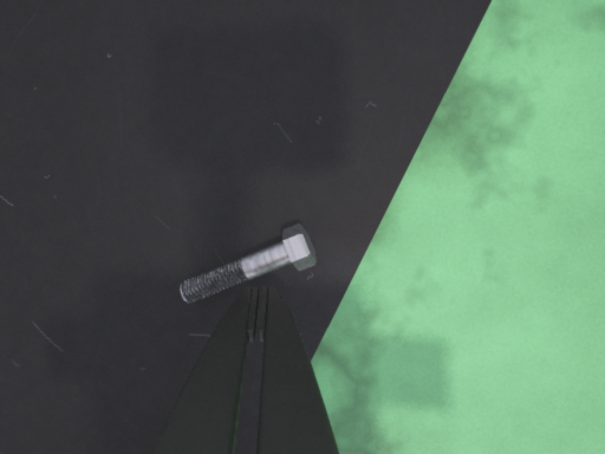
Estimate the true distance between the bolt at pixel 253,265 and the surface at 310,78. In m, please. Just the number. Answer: 0.066
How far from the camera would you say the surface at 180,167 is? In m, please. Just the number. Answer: 0.142
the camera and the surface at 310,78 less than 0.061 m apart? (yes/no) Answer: No
